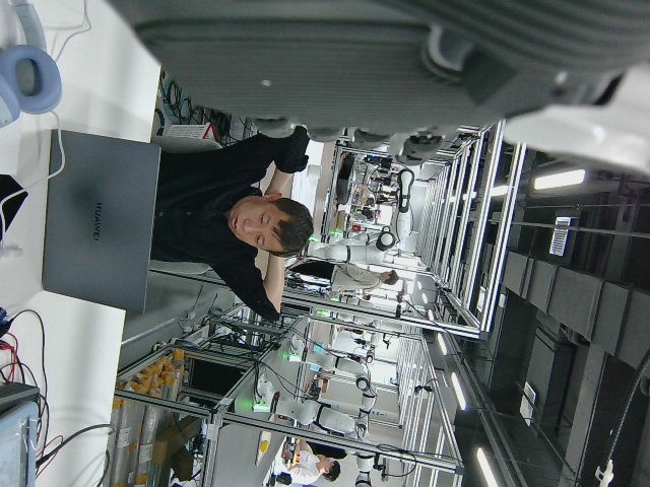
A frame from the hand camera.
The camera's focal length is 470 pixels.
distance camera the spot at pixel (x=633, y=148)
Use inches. Approximately 3.9 inches
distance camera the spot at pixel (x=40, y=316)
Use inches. Approximately 35.8 inches
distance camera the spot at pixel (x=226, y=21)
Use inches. Approximately 3.2 inches
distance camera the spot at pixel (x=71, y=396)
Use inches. Approximately 39.5 inches
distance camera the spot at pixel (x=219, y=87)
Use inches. Approximately 3.9 inches
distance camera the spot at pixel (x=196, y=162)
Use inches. Approximately 51.1 inches
